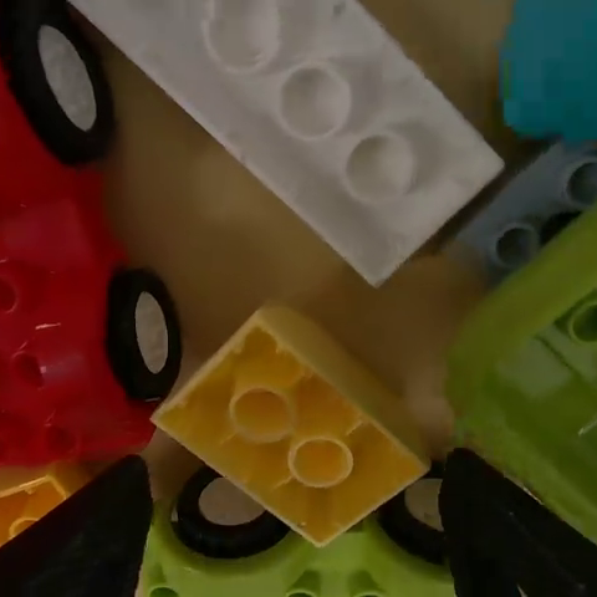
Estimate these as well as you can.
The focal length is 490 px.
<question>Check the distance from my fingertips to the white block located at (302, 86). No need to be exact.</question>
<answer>About 7 cm.</answer>
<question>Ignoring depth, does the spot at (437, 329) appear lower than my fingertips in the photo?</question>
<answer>No.</answer>
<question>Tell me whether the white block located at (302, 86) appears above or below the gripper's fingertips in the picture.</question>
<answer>Above.</answer>
